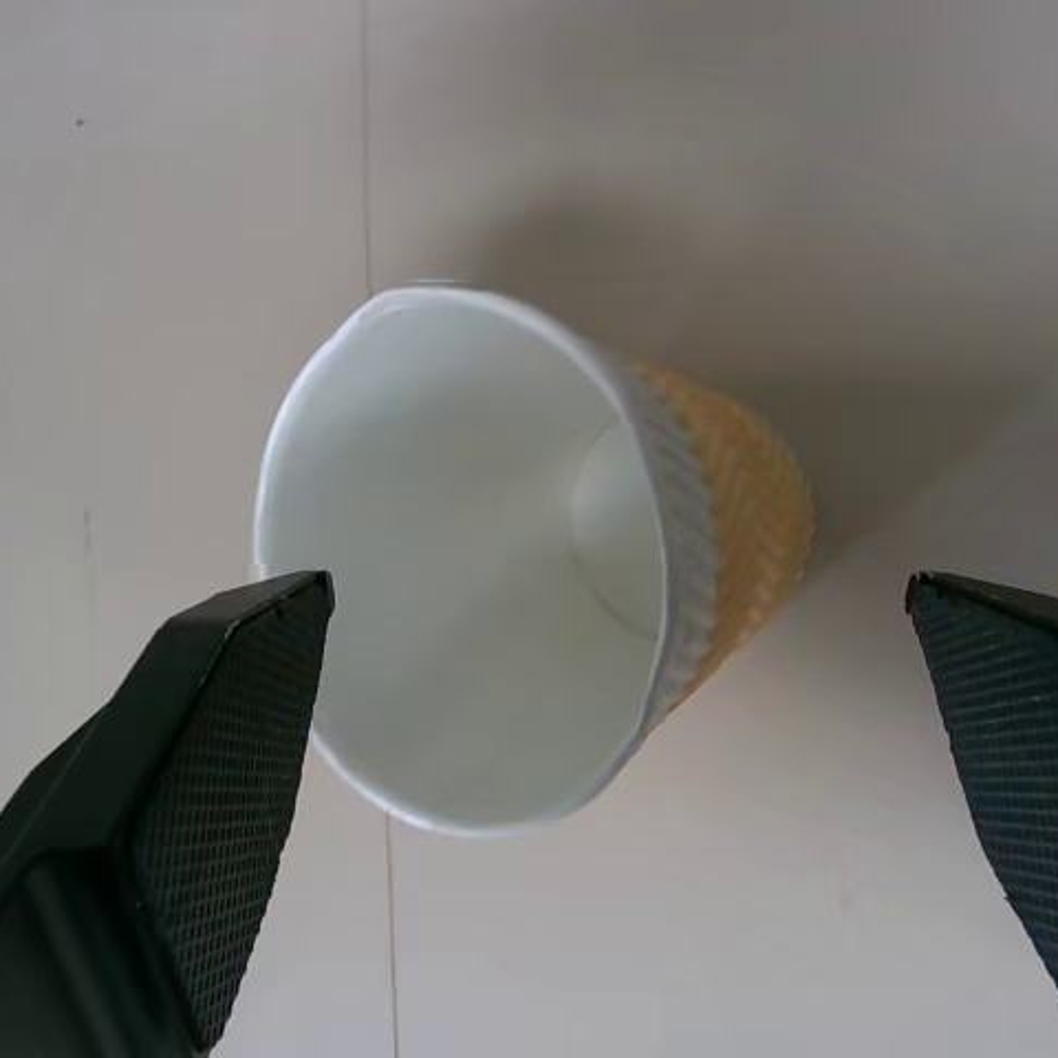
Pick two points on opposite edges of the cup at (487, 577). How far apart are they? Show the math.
Real size ≈ 7.4 cm
Edge pixels: (276, 424), (667, 708)
Apparent size = √((667 − 276)² + (708 − 424)²) = 483 px
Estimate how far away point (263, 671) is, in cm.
8.1
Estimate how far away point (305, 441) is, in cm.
13.9
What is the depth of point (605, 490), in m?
0.203
